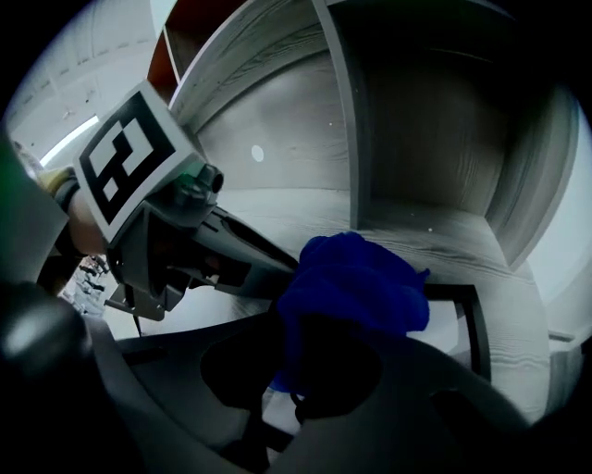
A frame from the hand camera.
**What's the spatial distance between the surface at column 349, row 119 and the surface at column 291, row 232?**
17.0 cm

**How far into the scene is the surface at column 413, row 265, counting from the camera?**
13.2 cm

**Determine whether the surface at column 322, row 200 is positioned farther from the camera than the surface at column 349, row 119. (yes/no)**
yes

